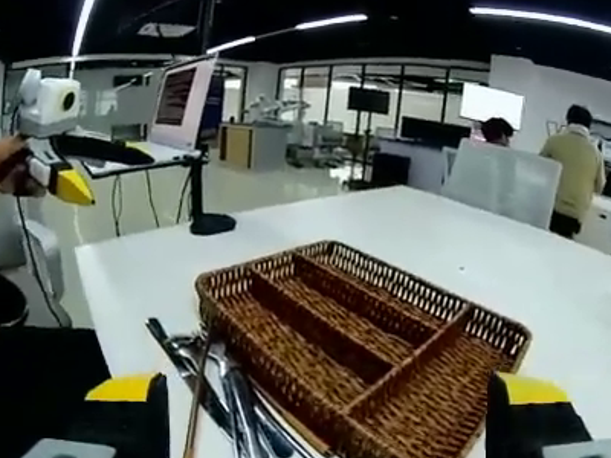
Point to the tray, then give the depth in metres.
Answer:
(365, 351), 0.297 metres

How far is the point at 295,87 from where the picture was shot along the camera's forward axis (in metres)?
5.659

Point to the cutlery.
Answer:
(251, 451)

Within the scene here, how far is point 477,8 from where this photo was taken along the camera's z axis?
2.778m

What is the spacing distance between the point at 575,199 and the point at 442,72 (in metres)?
4.017

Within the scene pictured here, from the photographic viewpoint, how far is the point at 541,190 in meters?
0.969

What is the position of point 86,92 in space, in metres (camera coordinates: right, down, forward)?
(-4.034, -2.538, 4.540)

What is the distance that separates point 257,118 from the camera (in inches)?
217.74

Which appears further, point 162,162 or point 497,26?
point 497,26

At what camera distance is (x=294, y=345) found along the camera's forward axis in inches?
13.82

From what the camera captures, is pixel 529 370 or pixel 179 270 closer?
pixel 529 370

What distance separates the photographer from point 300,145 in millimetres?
5529

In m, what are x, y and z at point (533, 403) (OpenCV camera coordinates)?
(0.068, 0.052, 0.068)

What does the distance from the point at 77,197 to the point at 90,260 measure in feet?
1.065

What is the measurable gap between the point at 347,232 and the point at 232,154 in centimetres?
485.0

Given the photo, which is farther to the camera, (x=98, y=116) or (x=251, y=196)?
(x=98, y=116)

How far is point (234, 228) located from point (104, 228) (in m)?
2.625

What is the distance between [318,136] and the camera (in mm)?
5467

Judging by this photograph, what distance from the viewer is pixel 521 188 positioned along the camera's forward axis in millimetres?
1024
